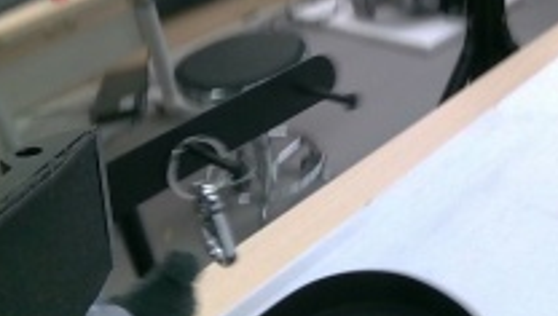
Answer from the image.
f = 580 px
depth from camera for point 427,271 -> ~0.426 meters
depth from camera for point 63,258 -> ~0.082 meters
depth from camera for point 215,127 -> ~0.274 meters
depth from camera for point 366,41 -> ~2.446 meters
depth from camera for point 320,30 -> ~2.636 meters
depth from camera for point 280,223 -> ~0.539 meters
